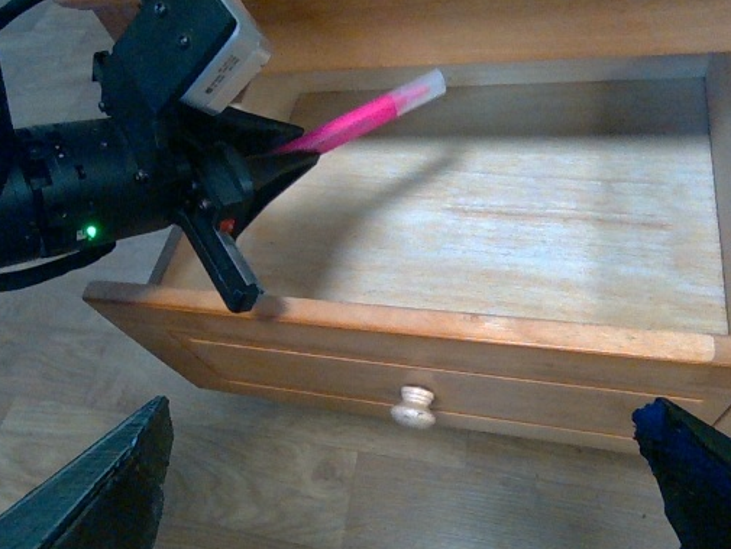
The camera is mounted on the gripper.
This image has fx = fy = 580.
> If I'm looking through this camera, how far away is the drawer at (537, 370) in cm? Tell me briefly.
I'd say 26.5 centimetres.
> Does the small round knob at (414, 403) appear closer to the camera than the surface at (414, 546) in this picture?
yes
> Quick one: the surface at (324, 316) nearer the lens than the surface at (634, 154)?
yes
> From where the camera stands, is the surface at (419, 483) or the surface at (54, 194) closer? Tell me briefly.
Pretty sure it's the surface at (54, 194).
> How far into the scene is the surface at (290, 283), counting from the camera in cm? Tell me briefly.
The surface at (290, 283) sits about 41.7 centimetres away.
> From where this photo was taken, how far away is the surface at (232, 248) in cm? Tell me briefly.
Its depth is about 25.2 centimetres.
